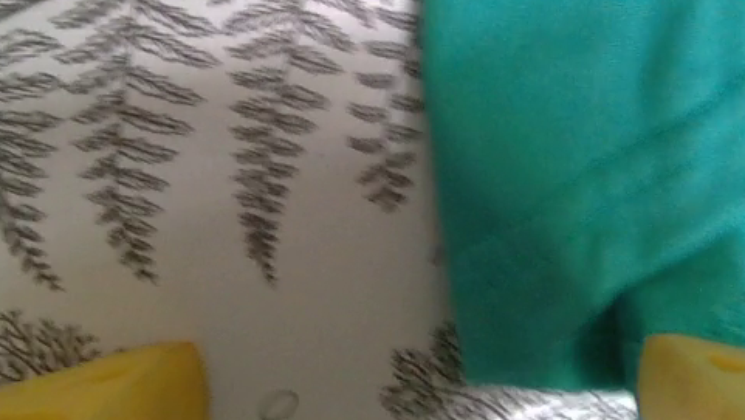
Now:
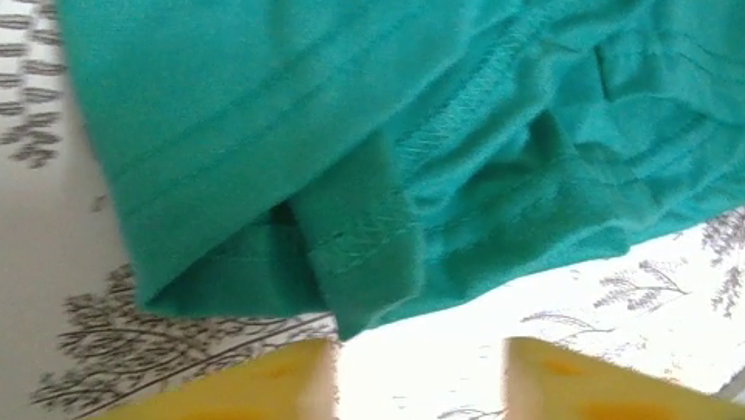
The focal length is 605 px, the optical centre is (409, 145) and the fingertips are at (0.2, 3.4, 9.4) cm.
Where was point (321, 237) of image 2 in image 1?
[647, 329]
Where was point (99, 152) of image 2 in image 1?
[450, 202]
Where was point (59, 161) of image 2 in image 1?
[408, 207]
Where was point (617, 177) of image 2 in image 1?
out of view
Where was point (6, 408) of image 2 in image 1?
out of view
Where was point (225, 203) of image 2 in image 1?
[572, 277]
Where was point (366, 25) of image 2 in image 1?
[741, 95]
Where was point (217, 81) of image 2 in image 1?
[579, 138]
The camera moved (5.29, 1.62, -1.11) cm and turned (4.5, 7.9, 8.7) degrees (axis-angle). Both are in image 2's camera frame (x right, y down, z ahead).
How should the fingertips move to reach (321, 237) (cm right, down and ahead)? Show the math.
In image 1: (647, 329)
Lens distortion: small
Corrected for the turn = (647, 329) rotated by (-4.5, -7.9, -8.7) degrees = (587, 341)
Disparity in x = 587 - 321 = 266 px
Pixels from centre = 587 - 409 = 178 px
Depth = (focal length · move right - pixels from centre · move ahead) / disparity = (605 · 5.29 - 178 · (-1.11)) / 266 = (3200.45 - (-197.58)) / 266 = 3398.03 / 266 = 12.8 cm
Right of the camera = (x - centre x) · depth / focal length = (321 - 409) · 12.8 / 605 = -1.9 cm
Down from the camera = (y - centre y) · depth / focal length = (237 - 145) · 12.8 / 605 = 1.9 cm
Offset = (right, down, depth) - fingertips = (-1.9, 1.9, 12.8) - (0.2, 3.4, 9.4) = (-2.1, -1.5, 3.4) cm
Between the fingers? no
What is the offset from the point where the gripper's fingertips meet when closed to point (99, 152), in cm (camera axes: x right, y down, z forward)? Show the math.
In image 1: (450, 202)
Lens distortion: small
Corrected for the turn = (450, 202) rotated by (-4.5, -7.9, -8.7) degrees = (379, 250)
Disparity in x = 379 - 99 = 280 px
Pixels from centre = 379 - 409 = -30 px
Depth = (focal length · move right - pixels from centre · move ahead) / disparity = (605 · 5.29 - (-30) · (-1.11)) / 280 = (3200.45 - 33.3) / 280 = 3167.15 / 280 = 11.3 cm
Right of the camera = (x - centre x) · depth / focal length = (99 - 409) · 11.3 / 605 = -5.8 cm
Down from the camera = (y - centre y) · depth / focal length = (152 - 145) · 11.3 / 605 = 0.1 cm
Offset = (right, down, depth) - fingertips = (-5.8, 0.1, 11.3) - (0.2, 3.4, 9.4) = (-6.0, -3.3, 1.9) cm
Between the fingers? no
